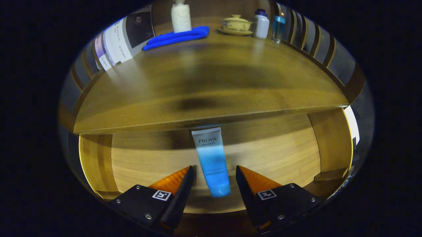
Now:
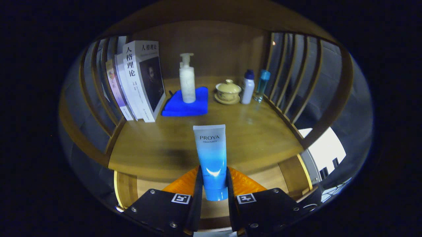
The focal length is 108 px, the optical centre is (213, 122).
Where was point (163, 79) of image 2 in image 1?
[154, 26]
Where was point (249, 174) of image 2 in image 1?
[277, 136]
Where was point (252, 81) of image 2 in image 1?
[265, 17]
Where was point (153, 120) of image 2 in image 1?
[130, 57]
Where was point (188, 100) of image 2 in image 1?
[181, 30]
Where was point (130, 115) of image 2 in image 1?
[108, 62]
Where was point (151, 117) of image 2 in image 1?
[128, 53]
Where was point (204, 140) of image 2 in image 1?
moved
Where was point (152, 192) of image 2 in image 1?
on the gripper
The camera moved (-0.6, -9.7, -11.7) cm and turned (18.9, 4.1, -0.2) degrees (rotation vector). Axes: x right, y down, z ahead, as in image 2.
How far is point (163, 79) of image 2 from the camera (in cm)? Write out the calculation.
Same point in image 1: (154, 26)
Lens distortion: too large to triangulate
Estimated depth ~ 34.2 cm
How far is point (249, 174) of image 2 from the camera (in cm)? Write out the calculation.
Same point in image 1: (277, 136)
Lens distortion: too large to triangulate
Estimated depth ~ 27.3 cm
